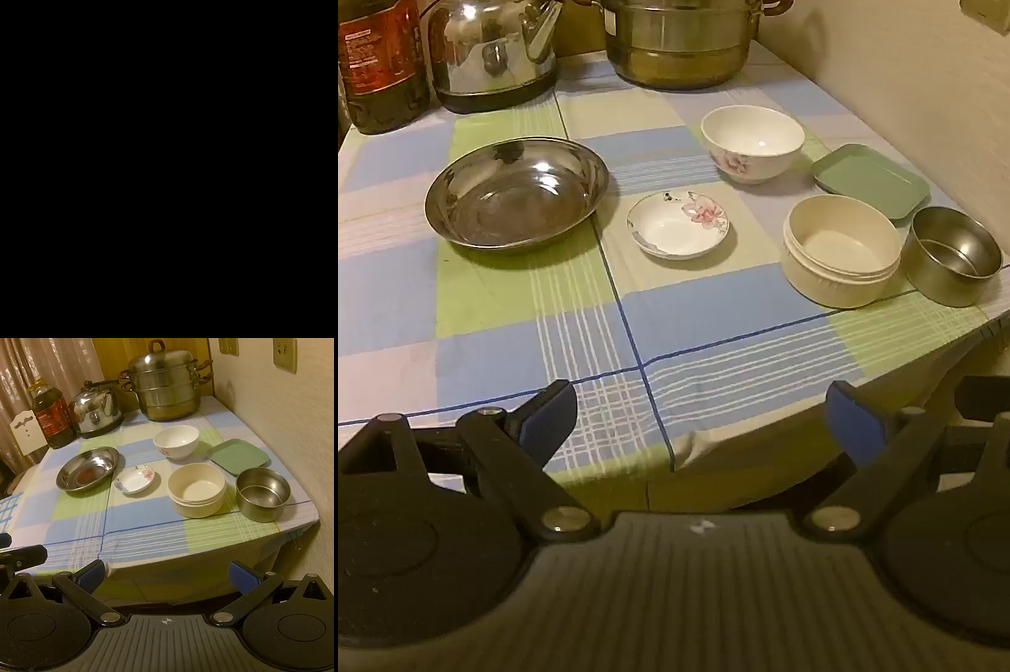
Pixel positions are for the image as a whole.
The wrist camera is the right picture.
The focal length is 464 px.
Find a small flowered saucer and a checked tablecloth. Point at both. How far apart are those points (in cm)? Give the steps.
Small flowered saucer: pixel (679, 224), depth ≈ 49.8 cm
Checked tablecloth: pixel (478, 316), depth ≈ 39.5 cm
Offset in the image plane ≈ 20.5 cm
Depth offset = 49.8 − 39.5 = 10.3 cm
Distance = √(offset in the image plane² + depth offset²) = √(20.5² + 10.3²) = 22.9 cm
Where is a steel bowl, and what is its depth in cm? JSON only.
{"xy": [954, 254], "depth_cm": 49.2}
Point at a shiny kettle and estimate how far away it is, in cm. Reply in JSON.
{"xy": [495, 45], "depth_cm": 61.6}
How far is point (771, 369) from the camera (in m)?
0.38
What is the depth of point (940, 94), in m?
0.55
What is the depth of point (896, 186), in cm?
57.5
